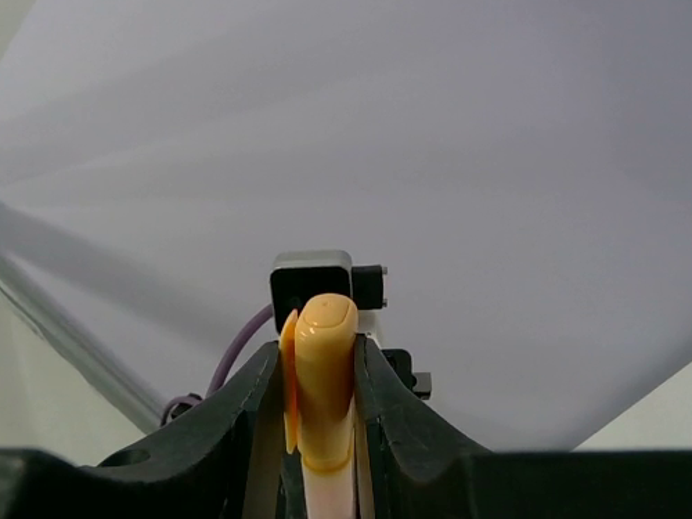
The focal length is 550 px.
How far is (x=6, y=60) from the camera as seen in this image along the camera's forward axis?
28.51 inches

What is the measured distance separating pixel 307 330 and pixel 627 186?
59.7 cm

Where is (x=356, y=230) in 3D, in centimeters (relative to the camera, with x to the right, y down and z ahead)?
(1.3, -3.6, 69.4)

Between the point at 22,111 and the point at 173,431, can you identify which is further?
the point at 22,111

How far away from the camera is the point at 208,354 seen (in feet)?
2.579

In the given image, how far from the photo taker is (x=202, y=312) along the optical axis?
2.519ft

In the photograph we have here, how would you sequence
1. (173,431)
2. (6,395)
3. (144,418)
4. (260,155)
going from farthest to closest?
(6,395), (144,418), (260,155), (173,431)

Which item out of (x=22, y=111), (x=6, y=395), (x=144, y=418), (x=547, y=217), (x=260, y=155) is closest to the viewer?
(x=547, y=217)

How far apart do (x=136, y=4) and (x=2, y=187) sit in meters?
0.331

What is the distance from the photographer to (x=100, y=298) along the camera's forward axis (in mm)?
795

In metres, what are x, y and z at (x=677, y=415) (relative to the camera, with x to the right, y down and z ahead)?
(0.357, 0.168, 0.581)

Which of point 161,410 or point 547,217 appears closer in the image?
point 547,217

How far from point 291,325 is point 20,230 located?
0.798 meters

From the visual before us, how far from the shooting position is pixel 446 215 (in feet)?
2.194

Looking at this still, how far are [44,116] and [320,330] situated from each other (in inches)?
29.55

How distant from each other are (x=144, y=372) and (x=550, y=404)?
0.582 metres

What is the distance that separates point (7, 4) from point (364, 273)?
69.8 centimetres

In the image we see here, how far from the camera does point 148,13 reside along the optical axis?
67.1 cm

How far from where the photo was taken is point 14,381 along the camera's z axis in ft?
2.878

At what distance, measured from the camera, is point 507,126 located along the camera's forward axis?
631mm

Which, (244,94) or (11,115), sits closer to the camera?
(244,94)

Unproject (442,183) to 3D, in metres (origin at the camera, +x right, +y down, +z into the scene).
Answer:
(0.115, -0.091, 0.660)

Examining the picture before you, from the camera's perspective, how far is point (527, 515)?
0.101 feet
